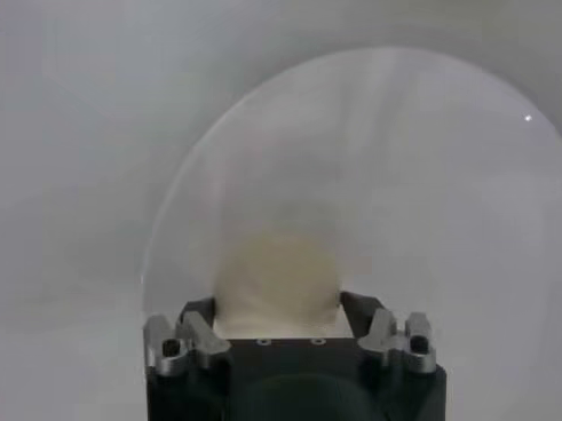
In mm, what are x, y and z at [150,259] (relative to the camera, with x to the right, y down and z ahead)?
(-75, 28, 212)

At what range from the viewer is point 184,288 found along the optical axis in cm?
22.2

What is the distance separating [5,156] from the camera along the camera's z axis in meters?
0.212

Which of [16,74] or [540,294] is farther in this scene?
[540,294]

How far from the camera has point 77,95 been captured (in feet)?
0.717

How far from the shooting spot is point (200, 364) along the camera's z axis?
14.8cm

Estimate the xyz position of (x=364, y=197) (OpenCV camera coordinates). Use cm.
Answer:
(5.5, -0.8, 25.1)

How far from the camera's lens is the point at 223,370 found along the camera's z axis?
145 mm

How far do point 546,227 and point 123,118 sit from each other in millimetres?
290

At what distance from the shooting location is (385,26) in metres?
0.255

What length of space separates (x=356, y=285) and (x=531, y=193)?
0.136m

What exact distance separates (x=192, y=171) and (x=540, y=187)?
231 mm

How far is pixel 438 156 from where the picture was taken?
25.8 centimetres

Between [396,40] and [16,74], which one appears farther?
[396,40]

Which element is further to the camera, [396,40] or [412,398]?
[396,40]

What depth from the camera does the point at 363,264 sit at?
254mm

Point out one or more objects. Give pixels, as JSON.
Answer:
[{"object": "bun", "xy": [277, 278]}]

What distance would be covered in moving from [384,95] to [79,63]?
0.604 ft
